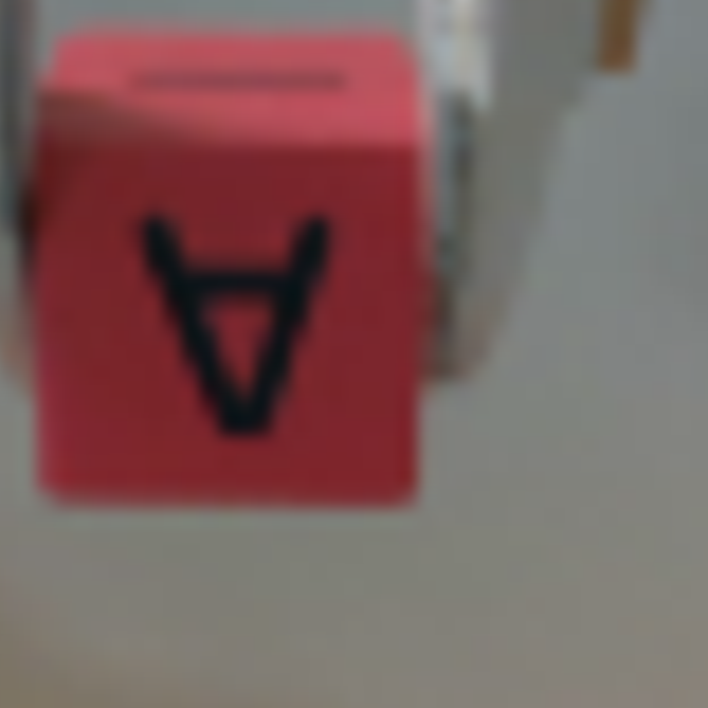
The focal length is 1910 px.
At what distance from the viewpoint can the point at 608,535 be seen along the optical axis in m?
0.347

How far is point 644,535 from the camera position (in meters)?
0.344

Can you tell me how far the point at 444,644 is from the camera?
383 millimetres

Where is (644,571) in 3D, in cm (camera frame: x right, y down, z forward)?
(5.2, 3.9, 35.1)

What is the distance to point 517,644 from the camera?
37.6 cm

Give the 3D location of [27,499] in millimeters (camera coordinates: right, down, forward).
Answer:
(-69, 31, 403)

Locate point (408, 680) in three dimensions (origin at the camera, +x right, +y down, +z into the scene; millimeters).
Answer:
(11, 67, 396)

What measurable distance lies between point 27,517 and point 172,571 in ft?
0.111

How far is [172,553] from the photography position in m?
0.397

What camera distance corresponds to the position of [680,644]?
36.0cm

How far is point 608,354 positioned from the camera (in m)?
0.320

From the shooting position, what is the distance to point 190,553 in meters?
0.394

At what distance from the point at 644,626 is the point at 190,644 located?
10.5 centimetres

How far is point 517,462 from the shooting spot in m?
0.344
